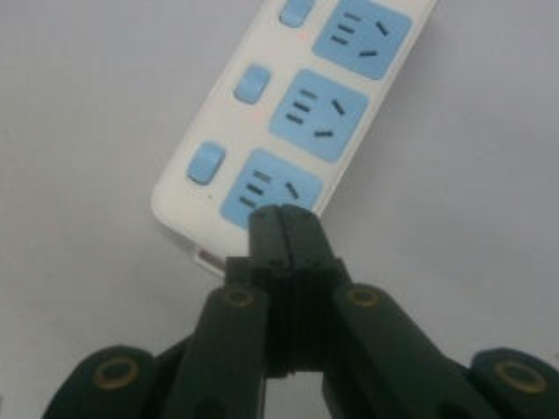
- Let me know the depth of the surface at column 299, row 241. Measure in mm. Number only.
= 92
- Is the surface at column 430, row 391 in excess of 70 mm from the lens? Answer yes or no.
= No
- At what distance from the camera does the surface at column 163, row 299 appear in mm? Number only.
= 186
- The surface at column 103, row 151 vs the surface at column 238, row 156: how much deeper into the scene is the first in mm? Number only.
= 33
